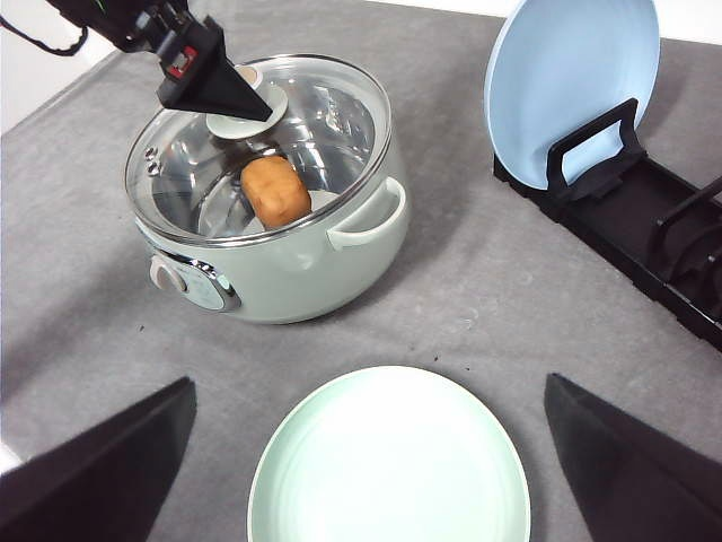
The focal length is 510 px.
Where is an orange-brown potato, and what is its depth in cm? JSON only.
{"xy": [279, 198], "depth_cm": 46.9}
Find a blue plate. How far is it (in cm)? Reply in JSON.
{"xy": [570, 59], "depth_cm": 48.2}
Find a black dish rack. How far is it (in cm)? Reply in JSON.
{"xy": [656, 226], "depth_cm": 40.8}
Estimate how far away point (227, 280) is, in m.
0.414
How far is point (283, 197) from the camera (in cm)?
47.0
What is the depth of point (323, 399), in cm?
42.1
